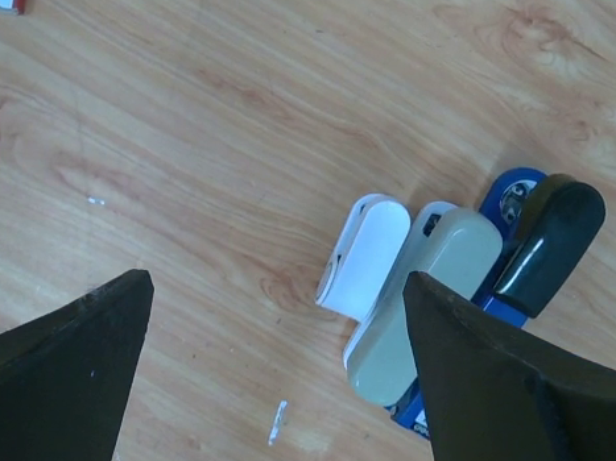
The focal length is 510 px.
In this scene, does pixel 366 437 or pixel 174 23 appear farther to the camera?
pixel 366 437

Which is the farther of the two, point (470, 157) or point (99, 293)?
point (470, 157)

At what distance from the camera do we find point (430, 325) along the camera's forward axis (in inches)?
4.92

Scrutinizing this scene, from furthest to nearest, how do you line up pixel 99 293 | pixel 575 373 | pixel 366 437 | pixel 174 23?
pixel 366 437 > pixel 174 23 > pixel 99 293 > pixel 575 373

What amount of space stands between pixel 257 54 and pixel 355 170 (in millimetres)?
81

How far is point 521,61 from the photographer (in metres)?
0.279

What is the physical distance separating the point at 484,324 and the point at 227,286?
0.639 feet

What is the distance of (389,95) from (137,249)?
160 millimetres

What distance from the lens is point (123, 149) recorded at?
0.891 ft

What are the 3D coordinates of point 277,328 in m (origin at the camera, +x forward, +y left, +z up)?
(0.284, 0.017, -0.054)

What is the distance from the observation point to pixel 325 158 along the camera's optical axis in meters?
0.278

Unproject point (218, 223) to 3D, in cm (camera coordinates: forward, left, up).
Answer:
(27.7, 4.9, 0.4)

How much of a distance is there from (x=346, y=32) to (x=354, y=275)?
131mm

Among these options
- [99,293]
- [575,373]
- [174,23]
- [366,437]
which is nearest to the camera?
[575,373]

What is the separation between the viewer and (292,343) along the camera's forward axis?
0.934 feet

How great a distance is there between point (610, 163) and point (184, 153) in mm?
235

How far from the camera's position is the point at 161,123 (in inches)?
10.69

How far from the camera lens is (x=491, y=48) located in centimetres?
27.7

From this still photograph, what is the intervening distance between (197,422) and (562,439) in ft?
0.828

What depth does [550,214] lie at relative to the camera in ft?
0.738

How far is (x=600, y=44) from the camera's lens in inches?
11.03

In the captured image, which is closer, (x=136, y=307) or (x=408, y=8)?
(x=136, y=307)

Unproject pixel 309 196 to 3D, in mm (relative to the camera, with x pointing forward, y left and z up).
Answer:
(279, -1, 18)
